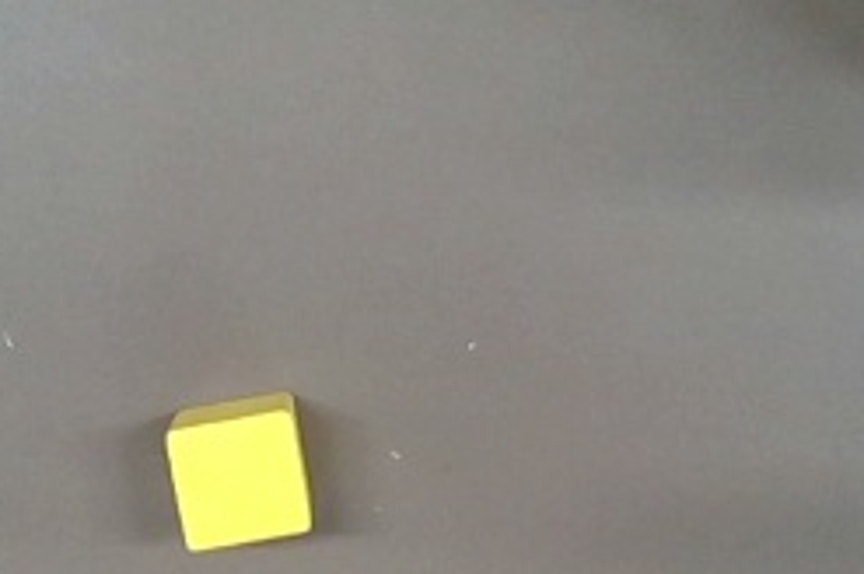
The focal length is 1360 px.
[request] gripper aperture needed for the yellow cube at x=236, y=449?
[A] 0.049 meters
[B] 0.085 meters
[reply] [A]
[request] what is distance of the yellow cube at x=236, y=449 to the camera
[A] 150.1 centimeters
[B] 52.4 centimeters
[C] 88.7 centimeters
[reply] [B]
